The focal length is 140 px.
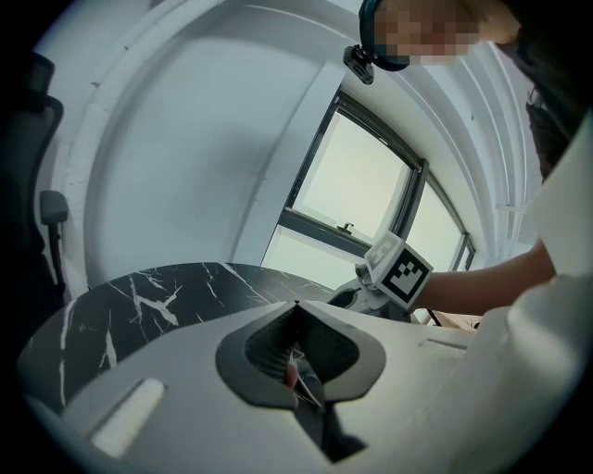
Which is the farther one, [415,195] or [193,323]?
[415,195]

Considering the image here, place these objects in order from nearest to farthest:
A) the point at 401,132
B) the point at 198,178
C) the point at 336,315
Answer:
1. the point at 336,315
2. the point at 198,178
3. the point at 401,132

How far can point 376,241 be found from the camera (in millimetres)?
984

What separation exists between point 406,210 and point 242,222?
1108 mm

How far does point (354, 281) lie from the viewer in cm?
23.4

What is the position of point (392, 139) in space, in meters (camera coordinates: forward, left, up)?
(0.740, -0.666, 0.656)

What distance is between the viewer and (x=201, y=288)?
0.243m

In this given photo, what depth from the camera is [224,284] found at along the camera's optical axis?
0.290 m

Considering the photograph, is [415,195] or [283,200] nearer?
[283,200]

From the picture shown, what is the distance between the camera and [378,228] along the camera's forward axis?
96.2 cm

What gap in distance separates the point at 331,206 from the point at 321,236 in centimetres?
20.4

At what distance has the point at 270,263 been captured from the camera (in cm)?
83.1

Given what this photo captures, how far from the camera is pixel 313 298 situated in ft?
1.293

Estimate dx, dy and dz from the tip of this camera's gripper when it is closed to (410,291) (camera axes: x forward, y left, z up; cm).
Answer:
(2.8, -13.5, -1.8)

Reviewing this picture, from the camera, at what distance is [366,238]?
95.9 cm

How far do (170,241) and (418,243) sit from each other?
1.734m

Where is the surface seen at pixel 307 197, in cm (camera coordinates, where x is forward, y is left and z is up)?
(81.1, -6.7, 21.7)

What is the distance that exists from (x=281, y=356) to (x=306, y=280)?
0.433 m

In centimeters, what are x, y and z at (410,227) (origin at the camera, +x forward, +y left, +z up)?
(88.4, -87.2, 5.1)

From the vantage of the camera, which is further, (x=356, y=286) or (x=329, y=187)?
(x=329, y=187)

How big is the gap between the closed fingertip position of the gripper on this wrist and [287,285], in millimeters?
322

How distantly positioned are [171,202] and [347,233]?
91.4 cm

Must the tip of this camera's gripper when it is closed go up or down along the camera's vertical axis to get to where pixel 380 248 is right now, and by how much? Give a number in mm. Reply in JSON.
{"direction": "up", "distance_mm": 32}

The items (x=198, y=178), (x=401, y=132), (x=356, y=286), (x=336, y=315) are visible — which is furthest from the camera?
(x=401, y=132)

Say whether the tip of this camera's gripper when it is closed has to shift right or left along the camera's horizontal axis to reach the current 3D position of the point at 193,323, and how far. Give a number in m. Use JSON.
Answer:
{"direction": "left", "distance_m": 0.164}

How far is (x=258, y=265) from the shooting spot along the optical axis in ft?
1.497

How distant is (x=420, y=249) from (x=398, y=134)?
1.049m
